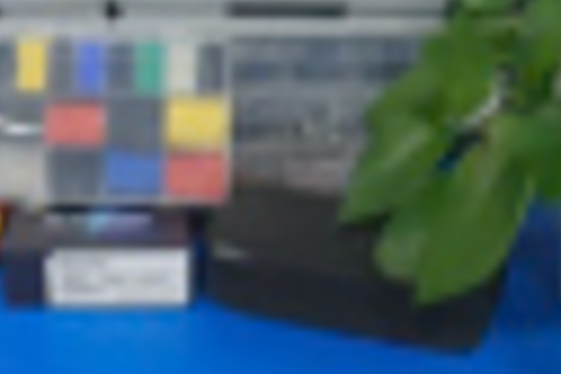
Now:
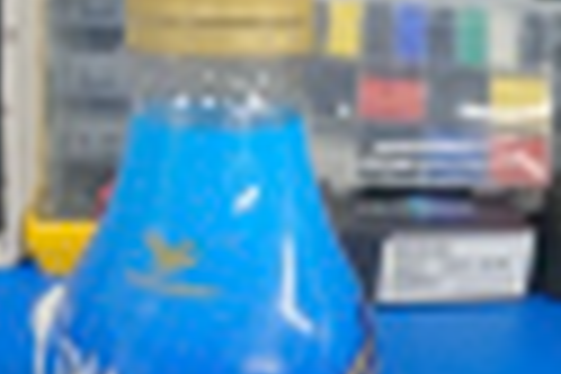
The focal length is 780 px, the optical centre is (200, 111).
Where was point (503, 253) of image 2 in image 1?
[160, 268]
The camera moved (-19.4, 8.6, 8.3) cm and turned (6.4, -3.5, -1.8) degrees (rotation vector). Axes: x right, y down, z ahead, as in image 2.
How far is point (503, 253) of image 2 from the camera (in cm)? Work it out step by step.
Same point in image 1: (160, 268)
Lens distortion: too large to triangulate
Depth by eye: about 46.5 cm
